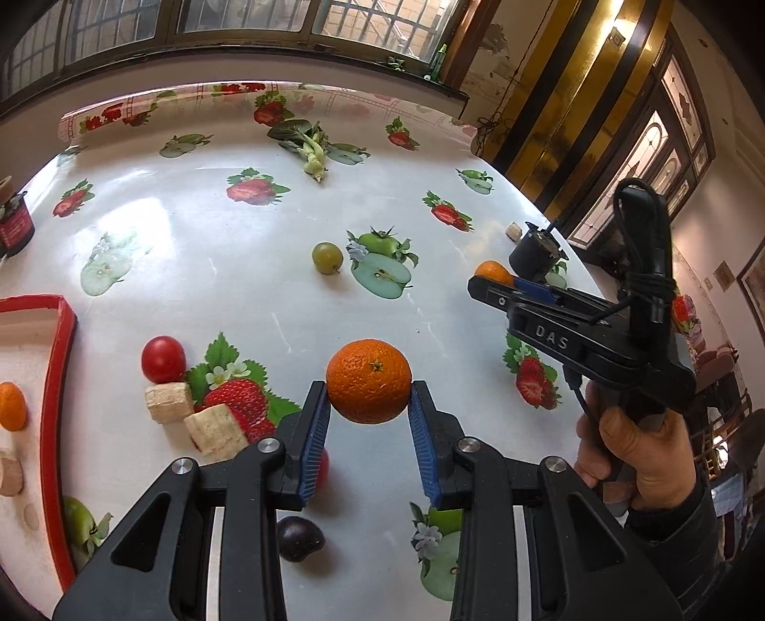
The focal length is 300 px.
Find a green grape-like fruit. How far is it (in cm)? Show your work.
Location: (328, 257)
Edges: (321, 243), (334, 273)
Size in the image = √((334 − 321)² + (273 − 243)²) = 33 px
Physical size ≈ 2.8 cm
Depth = focal length × physical size / size in the image = 300 × 2.8 / 33 = 25.5 cm
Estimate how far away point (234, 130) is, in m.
0.394
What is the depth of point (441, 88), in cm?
100.3
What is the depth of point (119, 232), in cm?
21.2
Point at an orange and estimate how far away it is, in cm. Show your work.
Location: (367, 376)
Edges: (326, 381), (411, 381)
Size in the image = 411 − 326 = 85 px
Physical size ≈ 3.3 cm
Depth = focal length × physical size / size in the image = 300 × 3.3 / 85 = 11.6 cm
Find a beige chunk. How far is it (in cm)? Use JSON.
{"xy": [168, 401], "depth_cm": 13.4}
